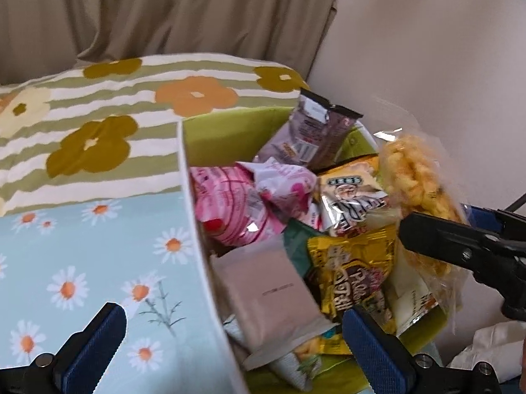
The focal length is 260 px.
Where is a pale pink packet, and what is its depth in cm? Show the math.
Location: (269, 290)
Edge pixels: (233, 313), (307, 288)
Span in pixels = √((307 - 233)² + (313 - 288)²) = 78 px
Physical span ≈ 6.5 cm
Depth = focal length × physical span / span in pixels = 260 × 6.5 / 78 = 21.7 cm
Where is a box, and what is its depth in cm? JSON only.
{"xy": [194, 211], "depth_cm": 22.0}
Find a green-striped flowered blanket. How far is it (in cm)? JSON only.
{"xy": [47, 136], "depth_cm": 63.1}
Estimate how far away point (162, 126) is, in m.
0.719
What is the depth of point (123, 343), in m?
0.259
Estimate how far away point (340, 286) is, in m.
0.202
